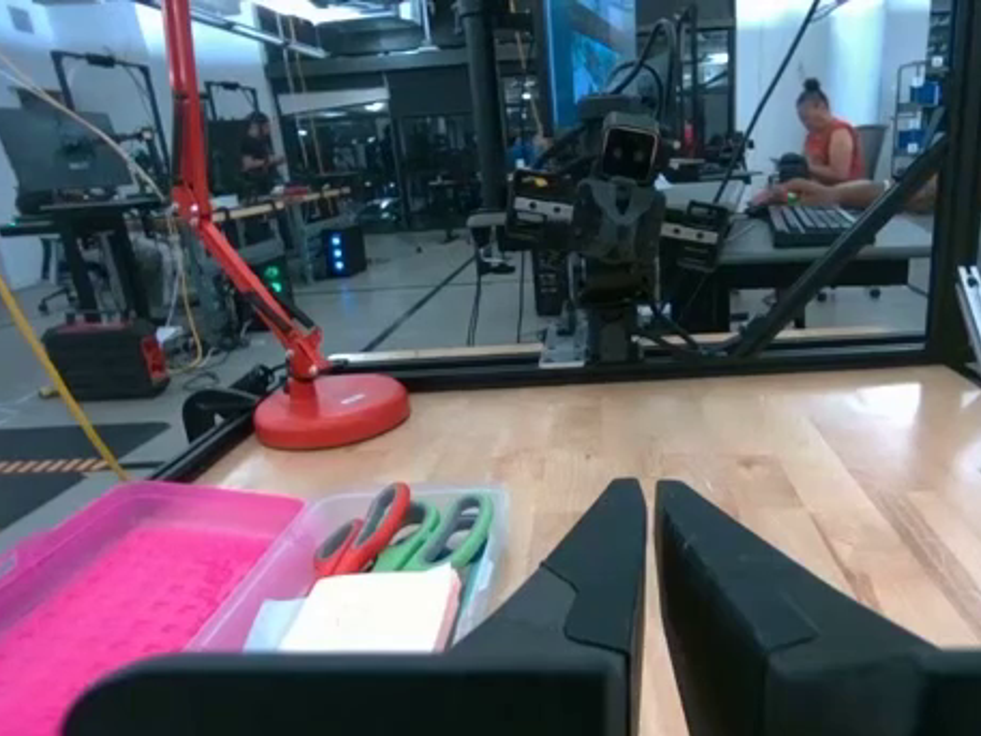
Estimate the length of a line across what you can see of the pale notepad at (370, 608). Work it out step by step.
True span ≈ 7.6 cm
Edge pixels: (301, 608), (456, 608)
Span in pixels = 456 - 301 = 155 px
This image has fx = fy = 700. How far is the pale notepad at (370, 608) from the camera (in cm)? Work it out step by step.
Distance = focal length · true span / span in pixels = 700 · 7.6 / 155 = 34.3 cm
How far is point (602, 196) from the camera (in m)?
0.555
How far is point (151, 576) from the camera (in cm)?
42.6
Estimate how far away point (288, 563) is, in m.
0.419
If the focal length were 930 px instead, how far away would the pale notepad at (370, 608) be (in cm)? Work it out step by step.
Distance = focal length · true span / span in pixels = 930 · 7.6 / 155 = 45.6 cm
